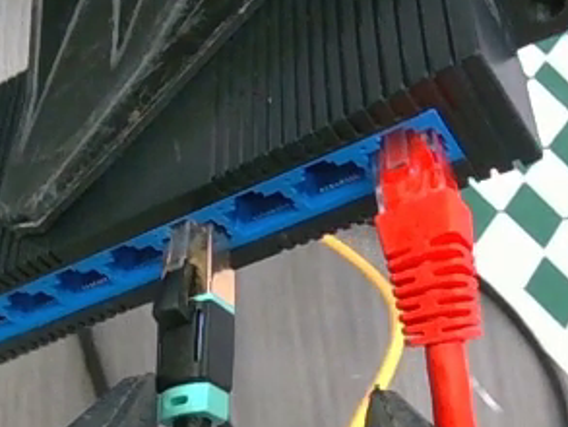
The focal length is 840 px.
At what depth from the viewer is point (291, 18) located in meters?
0.162

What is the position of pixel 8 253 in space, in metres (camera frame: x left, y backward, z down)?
(0.057, -0.173, 0.008)

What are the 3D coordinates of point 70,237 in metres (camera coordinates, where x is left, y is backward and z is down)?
(0.042, -0.165, 0.005)

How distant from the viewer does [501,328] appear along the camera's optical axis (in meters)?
0.474

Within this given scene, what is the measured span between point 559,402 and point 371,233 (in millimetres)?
144

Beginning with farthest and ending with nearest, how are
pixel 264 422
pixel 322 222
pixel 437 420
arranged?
pixel 264 422 → pixel 322 222 → pixel 437 420

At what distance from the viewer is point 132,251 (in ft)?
0.566

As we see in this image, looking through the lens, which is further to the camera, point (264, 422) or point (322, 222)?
point (264, 422)

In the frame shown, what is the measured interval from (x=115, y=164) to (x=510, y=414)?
34.2 cm

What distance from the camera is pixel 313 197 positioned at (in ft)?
0.510

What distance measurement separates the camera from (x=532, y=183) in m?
0.542

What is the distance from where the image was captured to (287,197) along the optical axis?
0.154 meters

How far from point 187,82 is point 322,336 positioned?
0.271 meters

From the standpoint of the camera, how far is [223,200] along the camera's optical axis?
155mm

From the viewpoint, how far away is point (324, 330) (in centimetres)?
42.5

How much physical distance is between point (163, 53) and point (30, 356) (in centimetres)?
22.9

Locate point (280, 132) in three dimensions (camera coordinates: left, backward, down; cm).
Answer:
(0.1, -14.7, -1.3)

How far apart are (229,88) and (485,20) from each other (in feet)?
0.158

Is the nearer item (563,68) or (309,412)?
(309,412)

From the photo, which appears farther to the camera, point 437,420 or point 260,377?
point 260,377

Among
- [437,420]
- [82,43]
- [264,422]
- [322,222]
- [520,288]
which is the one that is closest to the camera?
[437,420]

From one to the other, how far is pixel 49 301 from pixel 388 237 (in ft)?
0.274

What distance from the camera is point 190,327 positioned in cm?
14.8
